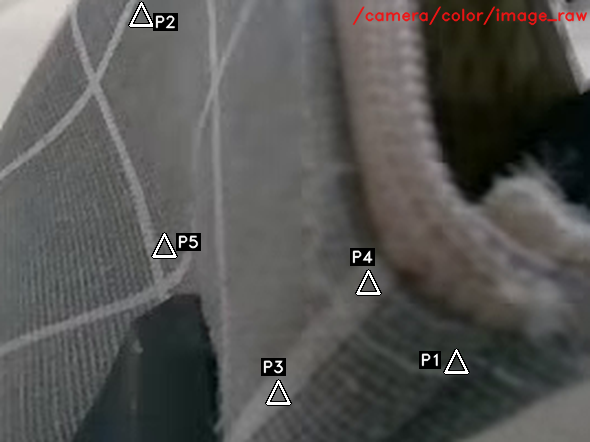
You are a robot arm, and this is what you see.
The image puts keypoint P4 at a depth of 5.7 cm.
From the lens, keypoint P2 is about 13.1 cm away.
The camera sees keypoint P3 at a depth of 6.2 cm.
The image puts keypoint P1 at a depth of 5.7 cm.
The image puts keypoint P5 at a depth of 10.6 cm.
